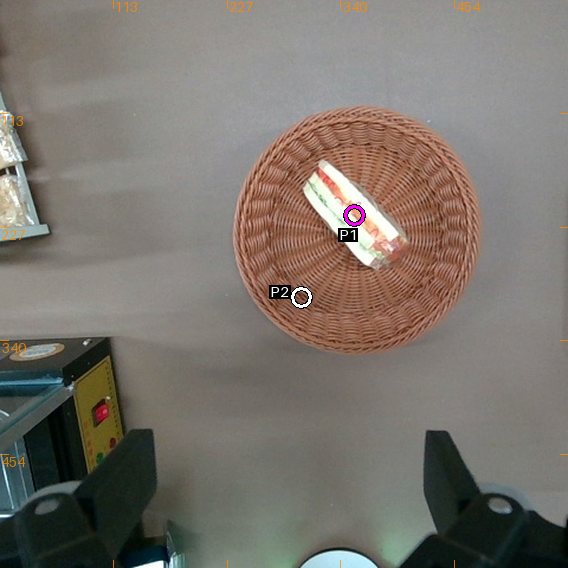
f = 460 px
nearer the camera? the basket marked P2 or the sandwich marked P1 The sandwich.
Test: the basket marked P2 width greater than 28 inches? No.
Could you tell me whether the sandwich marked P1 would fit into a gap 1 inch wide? No.
